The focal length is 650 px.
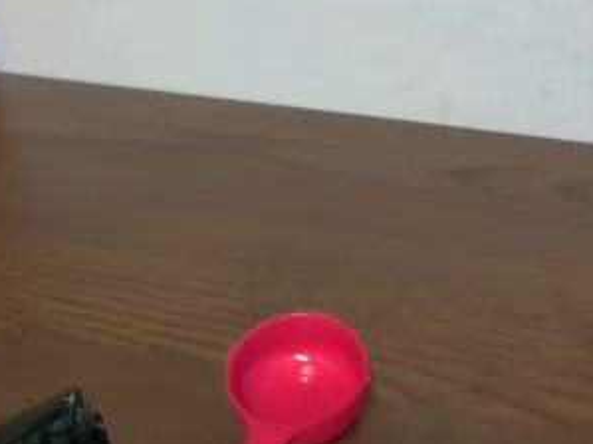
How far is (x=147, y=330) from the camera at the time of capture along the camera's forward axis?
0.36m

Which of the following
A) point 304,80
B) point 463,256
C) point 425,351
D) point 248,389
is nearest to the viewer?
point 248,389

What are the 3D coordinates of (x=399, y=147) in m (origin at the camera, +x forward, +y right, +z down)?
(0.550, 0.090, -0.064)

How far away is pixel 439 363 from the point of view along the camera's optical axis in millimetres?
329

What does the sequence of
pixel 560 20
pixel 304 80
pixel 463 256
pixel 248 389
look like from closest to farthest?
pixel 248 389
pixel 463 256
pixel 560 20
pixel 304 80

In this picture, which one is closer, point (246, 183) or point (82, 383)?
point (82, 383)

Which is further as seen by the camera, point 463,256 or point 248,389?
point 463,256

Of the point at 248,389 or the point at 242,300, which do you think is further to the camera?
the point at 242,300

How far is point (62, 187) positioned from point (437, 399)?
0.32m

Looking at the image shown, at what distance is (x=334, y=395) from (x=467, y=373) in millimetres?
70

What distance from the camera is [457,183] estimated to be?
0.49 metres

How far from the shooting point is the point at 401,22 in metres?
0.57

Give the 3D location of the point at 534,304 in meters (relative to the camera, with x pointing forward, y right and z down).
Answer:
(0.367, 0.141, 0.049)

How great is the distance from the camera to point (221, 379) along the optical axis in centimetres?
32.7

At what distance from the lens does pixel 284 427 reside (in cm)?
28.1

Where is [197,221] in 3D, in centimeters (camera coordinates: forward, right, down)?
(45.3, -6.5, -0.1)

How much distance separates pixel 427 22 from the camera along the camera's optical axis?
56.7 cm

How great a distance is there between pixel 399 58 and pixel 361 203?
7.47 inches

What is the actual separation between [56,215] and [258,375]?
220mm

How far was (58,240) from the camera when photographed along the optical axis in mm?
435

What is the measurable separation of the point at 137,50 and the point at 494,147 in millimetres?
369

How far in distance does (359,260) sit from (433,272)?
47mm

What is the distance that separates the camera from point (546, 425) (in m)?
0.29
